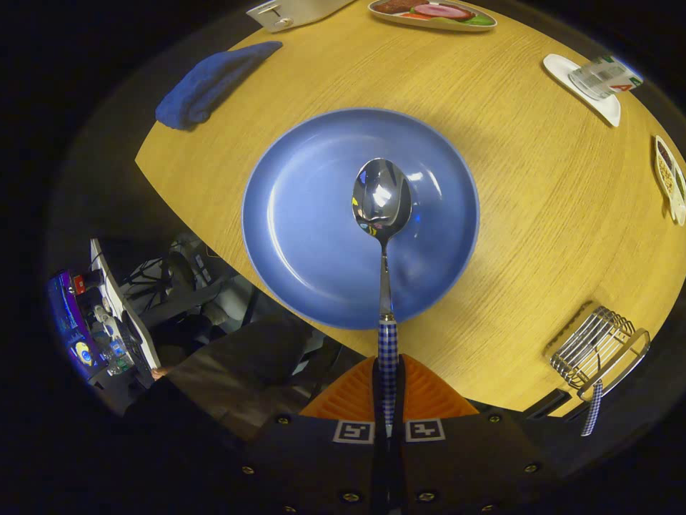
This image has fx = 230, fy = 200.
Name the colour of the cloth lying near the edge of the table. Dark blue
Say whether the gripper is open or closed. The gripper is closed around the handle of a spoon.
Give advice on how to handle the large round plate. Hold it by the rim and keep it level so that nothing slides off.
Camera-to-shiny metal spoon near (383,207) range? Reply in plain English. The distance from the camera to the shiny metal spoon near (383,207) is 159 mm.
